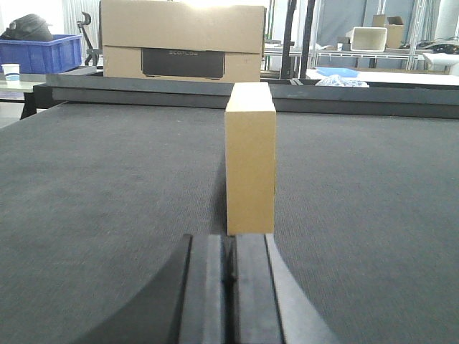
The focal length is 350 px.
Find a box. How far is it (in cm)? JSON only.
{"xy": [251, 160], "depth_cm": 38.1}
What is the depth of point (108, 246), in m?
0.390
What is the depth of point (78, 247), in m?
0.387
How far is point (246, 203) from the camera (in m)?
0.397
